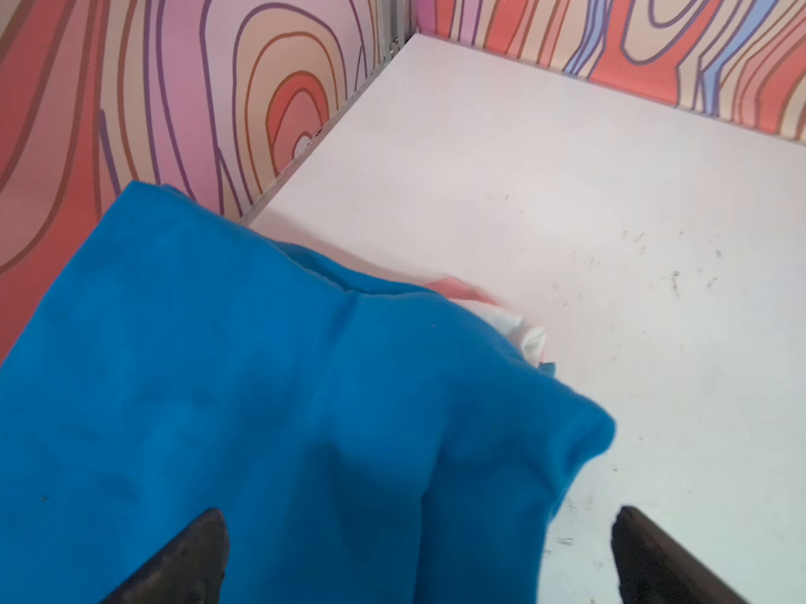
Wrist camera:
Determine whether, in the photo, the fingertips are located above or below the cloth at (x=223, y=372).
below
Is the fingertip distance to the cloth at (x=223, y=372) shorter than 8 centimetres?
no
